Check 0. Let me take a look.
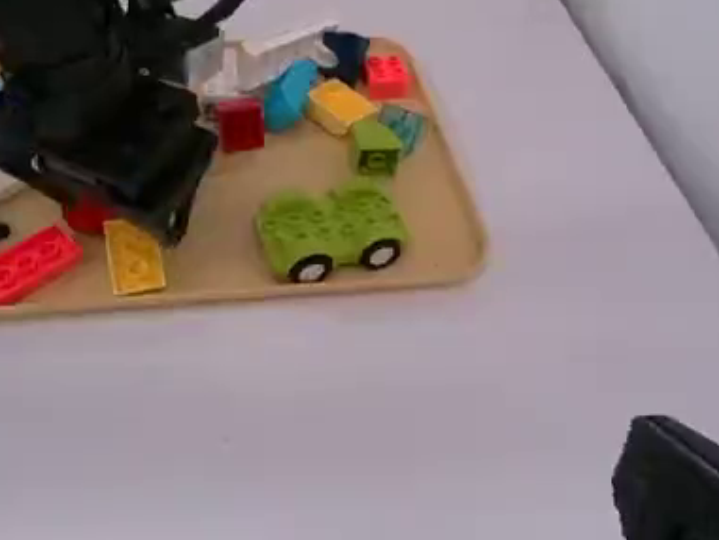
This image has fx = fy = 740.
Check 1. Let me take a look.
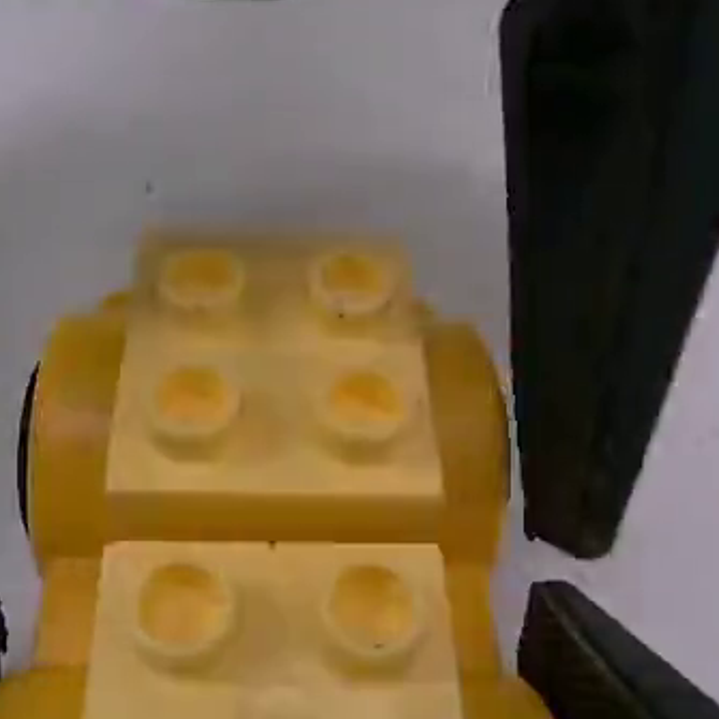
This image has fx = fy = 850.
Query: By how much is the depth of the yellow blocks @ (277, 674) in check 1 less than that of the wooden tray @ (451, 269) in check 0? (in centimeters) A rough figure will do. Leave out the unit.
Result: 42
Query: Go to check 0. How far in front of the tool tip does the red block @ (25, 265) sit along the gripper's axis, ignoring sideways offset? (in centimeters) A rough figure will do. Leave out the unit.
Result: 33
